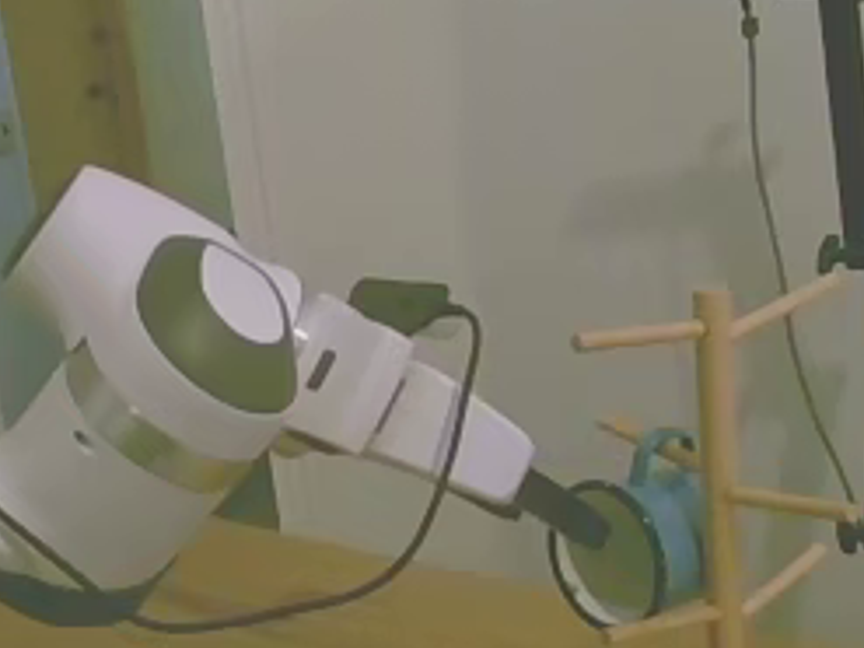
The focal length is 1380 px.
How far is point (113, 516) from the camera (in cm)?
59.5
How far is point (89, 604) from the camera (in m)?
0.623
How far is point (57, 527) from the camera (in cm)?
60.1
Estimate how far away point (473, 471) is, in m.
0.661
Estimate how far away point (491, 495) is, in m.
0.666
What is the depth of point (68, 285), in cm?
61.7
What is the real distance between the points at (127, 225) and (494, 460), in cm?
20.7
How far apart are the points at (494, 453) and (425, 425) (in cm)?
3.8
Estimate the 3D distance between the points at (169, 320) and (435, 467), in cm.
15.7
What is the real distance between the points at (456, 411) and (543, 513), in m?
0.107
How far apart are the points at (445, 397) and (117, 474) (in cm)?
16.5
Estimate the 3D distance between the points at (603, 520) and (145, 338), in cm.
30.9
